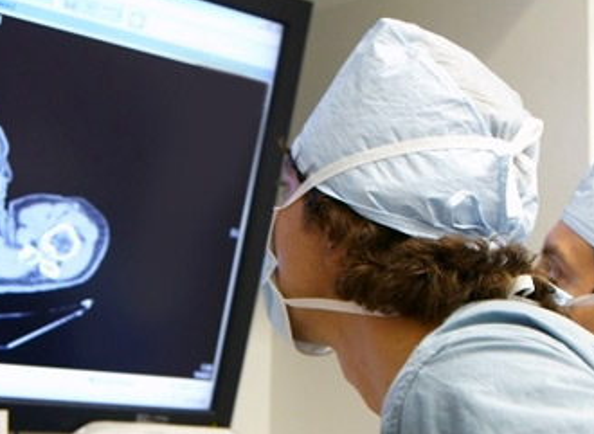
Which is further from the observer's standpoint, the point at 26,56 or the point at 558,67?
the point at 558,67

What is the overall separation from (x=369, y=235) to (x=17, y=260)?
2.01 ft

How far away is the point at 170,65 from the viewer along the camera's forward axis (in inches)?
69.3

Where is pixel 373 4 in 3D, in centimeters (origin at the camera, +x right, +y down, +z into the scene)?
(14, -38, 224)

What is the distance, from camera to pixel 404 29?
4.16 feet

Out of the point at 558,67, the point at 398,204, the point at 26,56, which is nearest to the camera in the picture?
the point at 398,204

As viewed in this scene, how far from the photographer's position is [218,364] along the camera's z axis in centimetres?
185

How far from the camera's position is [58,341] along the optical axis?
1678mm

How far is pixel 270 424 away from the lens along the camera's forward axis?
2234 millimetres

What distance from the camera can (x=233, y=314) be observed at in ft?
6.08

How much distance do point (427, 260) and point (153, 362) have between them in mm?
723

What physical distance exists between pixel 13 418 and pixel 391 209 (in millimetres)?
722

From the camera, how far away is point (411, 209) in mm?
1190

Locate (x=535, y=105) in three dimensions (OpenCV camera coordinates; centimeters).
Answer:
(38, -18, 202)

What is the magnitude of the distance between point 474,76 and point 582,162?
28.0 inches

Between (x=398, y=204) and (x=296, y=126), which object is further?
(x=296, y=126)

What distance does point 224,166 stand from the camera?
183cm

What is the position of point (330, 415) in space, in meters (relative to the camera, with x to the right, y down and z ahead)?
(0.06, 0.34, 2.11)

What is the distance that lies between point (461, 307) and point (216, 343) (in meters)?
0.75

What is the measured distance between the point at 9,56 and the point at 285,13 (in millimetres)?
453

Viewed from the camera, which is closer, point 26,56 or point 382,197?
point 382,197

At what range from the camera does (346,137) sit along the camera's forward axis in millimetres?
1237

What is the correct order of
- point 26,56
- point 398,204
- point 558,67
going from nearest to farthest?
point 398,204, point 26,56, point 558,67
